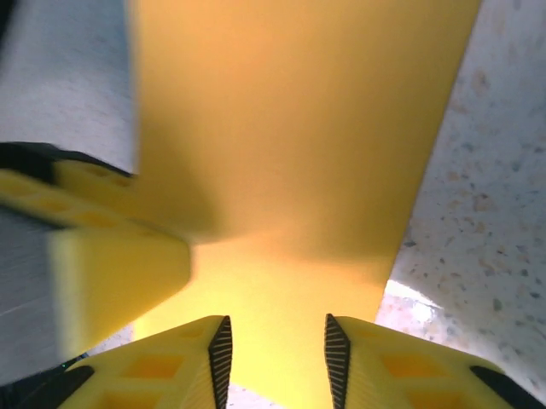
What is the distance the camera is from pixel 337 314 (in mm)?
120

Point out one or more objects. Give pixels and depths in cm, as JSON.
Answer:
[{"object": "flat paper", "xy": [299, 128], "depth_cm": 10.6}]

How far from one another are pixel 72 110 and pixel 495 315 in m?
0.297

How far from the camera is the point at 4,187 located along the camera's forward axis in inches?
3.57

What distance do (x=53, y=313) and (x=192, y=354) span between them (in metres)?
0.043

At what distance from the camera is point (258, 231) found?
0.123 metres

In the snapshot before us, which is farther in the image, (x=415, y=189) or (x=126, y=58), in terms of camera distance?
(x=126, y=58)

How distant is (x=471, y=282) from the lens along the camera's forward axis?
0.293ft

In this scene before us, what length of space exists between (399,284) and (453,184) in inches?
1.38

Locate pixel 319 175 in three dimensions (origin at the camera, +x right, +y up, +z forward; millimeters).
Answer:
(15, 11, 107)

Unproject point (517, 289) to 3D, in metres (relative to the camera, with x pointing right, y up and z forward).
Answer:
(0.061, -0.020, 0.082)

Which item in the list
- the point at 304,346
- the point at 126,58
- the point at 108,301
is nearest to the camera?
the point at 108,301

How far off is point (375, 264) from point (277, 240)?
0.035 meters

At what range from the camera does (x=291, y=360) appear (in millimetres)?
136

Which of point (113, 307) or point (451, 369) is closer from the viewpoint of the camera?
point (451, 369)

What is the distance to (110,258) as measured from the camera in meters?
0.088

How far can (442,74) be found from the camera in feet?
0.273

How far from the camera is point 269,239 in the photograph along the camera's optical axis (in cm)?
12.3
